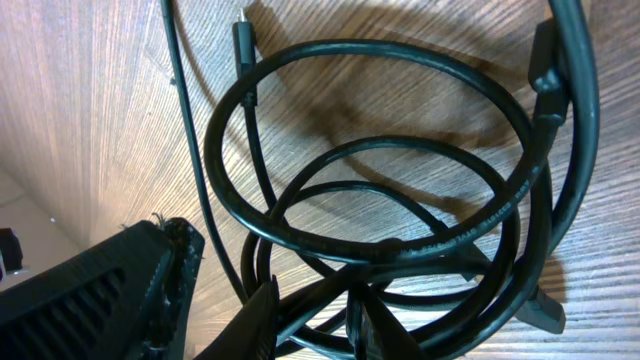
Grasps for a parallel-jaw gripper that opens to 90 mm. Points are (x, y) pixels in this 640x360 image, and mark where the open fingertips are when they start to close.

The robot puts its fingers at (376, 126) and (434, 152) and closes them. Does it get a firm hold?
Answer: No

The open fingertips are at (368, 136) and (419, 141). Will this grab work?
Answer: No

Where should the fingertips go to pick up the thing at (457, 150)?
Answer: [[402, 109], [406, 166]]

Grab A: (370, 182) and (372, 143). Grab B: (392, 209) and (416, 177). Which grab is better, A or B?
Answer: B

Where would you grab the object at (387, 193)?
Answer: [[377, 205], [378, 162]]

